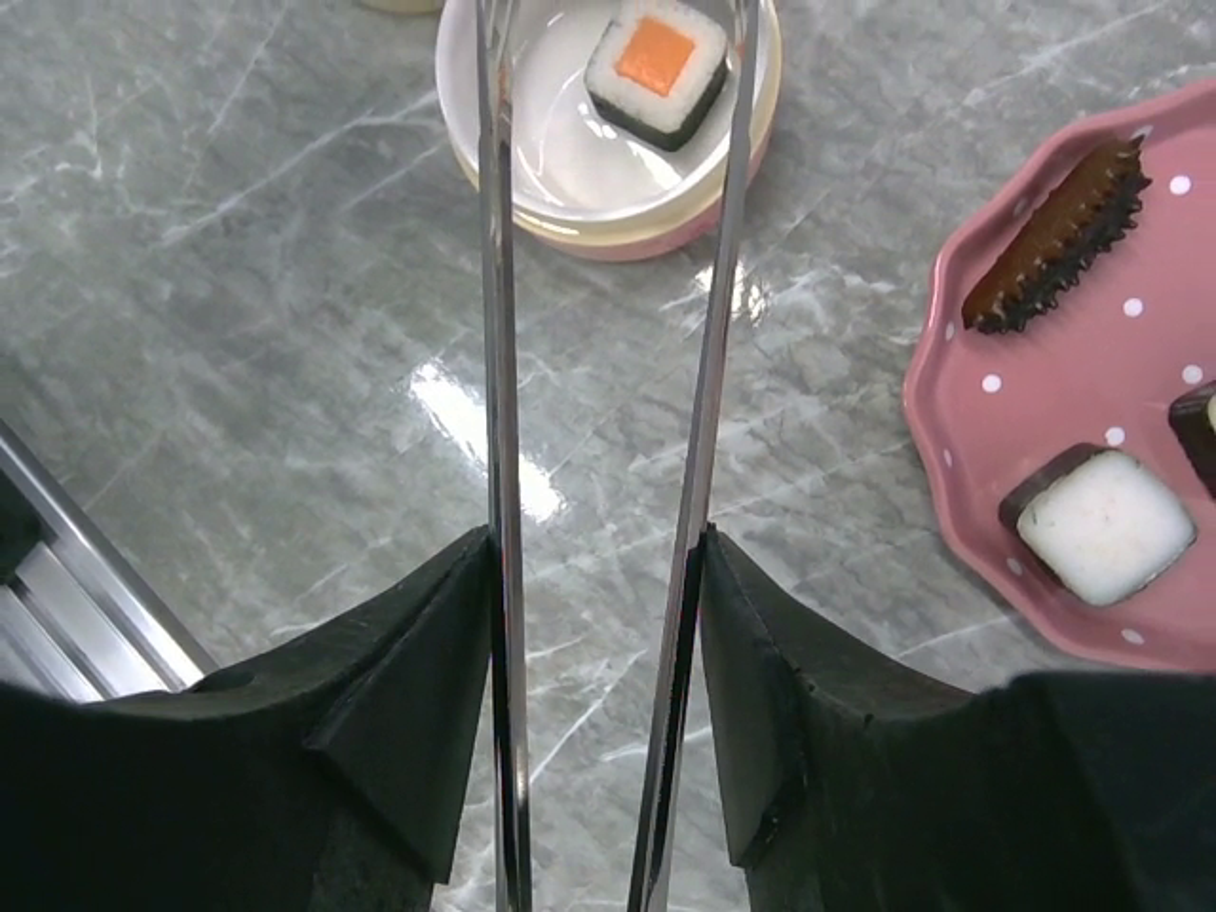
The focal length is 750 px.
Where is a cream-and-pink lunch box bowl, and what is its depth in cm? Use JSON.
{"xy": [553, 152], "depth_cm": 28.4}
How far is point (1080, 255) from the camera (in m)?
0.23
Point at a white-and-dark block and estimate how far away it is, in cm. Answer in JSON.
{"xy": [1102, 523], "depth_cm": 23.5}
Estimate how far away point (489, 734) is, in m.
0.31
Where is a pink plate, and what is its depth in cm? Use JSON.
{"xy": [988, 437], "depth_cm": 26.5}
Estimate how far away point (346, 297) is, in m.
0.31
